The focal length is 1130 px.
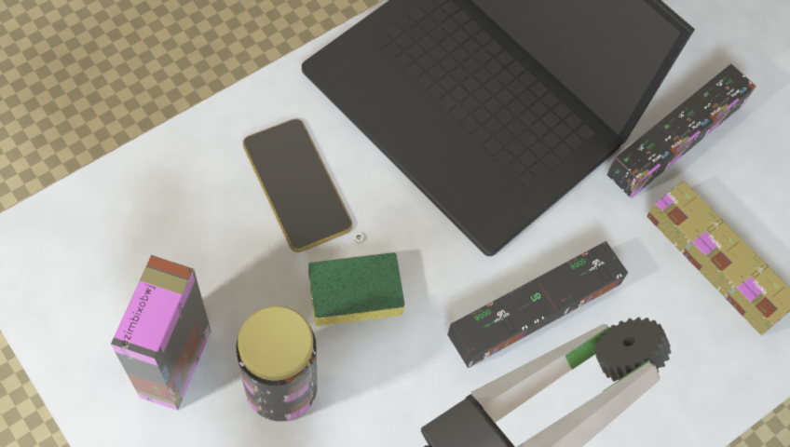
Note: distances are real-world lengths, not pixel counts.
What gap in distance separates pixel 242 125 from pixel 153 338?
1.205 ft

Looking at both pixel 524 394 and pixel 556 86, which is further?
pixel 556 86

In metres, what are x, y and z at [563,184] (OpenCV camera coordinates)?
(0.191, -0.044, 1.279)

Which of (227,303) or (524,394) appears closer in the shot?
(524,394)

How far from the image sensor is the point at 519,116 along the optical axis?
4.305 feet

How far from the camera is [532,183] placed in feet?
4.187

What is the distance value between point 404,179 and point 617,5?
0.302 metres

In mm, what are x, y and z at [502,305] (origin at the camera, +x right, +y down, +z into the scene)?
(113, 87, 1187)

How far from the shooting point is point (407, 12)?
1.366 meters

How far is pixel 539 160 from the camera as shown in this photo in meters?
1.291

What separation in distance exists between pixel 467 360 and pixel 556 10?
406mm

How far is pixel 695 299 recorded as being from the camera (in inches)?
48.91

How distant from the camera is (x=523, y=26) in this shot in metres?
1.324

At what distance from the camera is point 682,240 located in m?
1.247

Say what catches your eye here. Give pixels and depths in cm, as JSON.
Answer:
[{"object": "jar", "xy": [278, 362], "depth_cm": 102.7}, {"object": "phone", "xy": [297, 185], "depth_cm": 126.4}]

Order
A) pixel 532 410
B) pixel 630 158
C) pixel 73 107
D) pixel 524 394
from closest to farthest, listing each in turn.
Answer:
pixel 524 394, pixel 532 410, pixel 630 158, pixel 73 107

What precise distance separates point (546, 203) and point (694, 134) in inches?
7.37

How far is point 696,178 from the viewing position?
130.6 cm
